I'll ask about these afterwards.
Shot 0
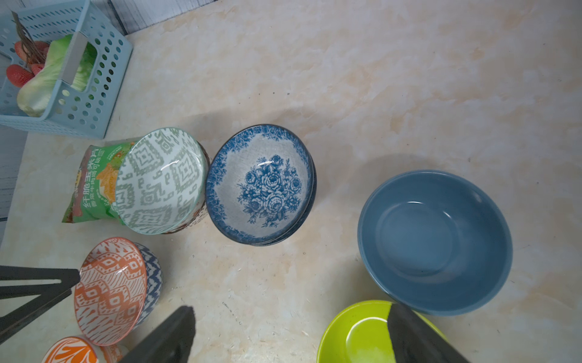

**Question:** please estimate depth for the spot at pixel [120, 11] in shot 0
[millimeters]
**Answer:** Around 401 mm.

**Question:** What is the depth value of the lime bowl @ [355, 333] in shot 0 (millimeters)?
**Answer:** Around 204 mm.

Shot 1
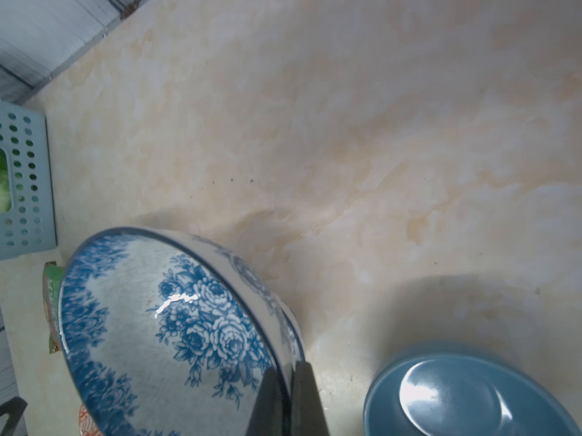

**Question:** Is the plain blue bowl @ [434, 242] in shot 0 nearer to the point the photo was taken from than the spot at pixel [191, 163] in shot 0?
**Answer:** Yes.

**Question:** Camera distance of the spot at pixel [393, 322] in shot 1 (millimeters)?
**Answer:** Around 204 mm.

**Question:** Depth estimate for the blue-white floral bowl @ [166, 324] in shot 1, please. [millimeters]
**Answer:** Around 145 mm.

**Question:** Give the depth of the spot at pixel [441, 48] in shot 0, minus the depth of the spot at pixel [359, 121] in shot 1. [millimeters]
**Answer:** 42 mm.

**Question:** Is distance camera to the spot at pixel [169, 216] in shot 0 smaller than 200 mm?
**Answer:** No.

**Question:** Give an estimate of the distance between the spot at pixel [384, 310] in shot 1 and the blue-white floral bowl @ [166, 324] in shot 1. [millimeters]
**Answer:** Around 166 mm.

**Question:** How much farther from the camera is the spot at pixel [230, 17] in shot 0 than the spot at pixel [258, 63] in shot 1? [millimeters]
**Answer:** 123 mm.

